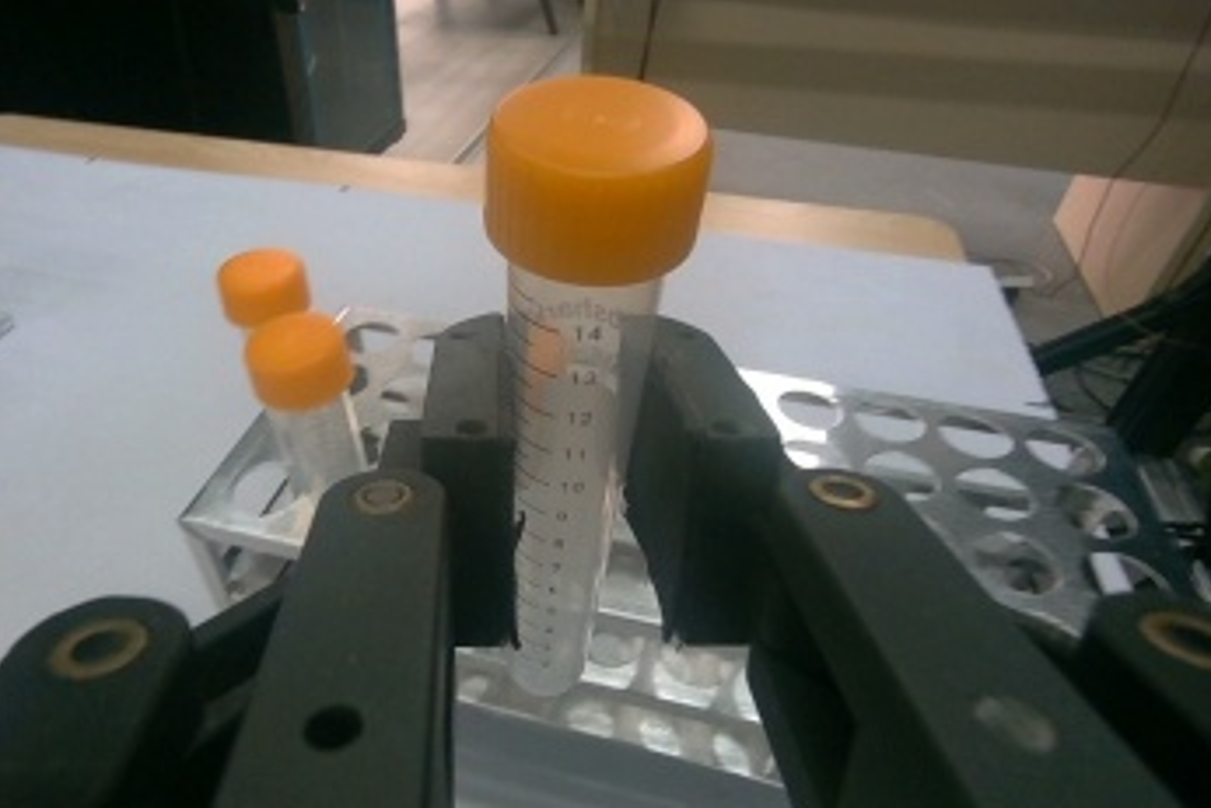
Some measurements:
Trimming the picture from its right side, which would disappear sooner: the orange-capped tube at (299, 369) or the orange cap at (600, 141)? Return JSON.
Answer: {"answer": "the orange cap"}
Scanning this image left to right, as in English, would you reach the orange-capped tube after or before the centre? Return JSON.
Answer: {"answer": "before"}
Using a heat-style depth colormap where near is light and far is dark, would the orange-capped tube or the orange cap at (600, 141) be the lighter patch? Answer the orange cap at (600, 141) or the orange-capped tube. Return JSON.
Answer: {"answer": "the orange cap"}
